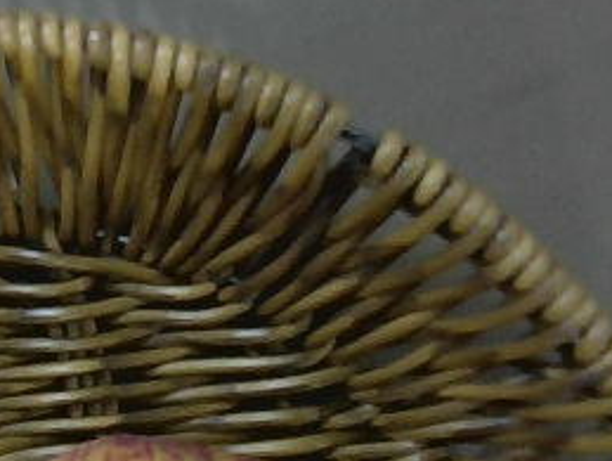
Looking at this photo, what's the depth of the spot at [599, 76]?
Estimated at 0.210 m.
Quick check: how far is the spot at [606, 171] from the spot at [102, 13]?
Just about 0.097 m.
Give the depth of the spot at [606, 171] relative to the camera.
0.212 m or so.
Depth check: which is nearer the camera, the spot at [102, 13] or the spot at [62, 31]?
The spot at [62, 31] is closer to the camera.
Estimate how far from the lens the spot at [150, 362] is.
The depth is 0.204 m.
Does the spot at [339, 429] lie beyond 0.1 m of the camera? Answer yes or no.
yes
